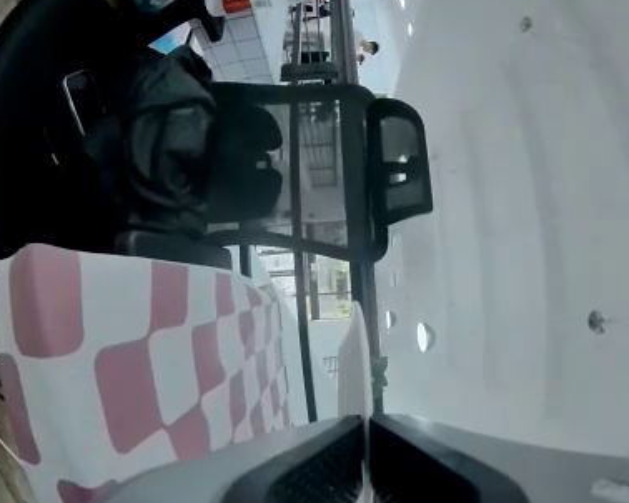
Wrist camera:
- pixel (182, 427) or pixel (195, 112) nearer camera: pixel (182, 427)
- depth of pixel (133, 342): 0.201 metres
- range to pixel (275, 165): 0.683 metres
- farther from lens, pixel (237, 398) or pixel (233, 75): pixel (233, 75)
- depth reading for pixel (183, 115): 0.441 metres
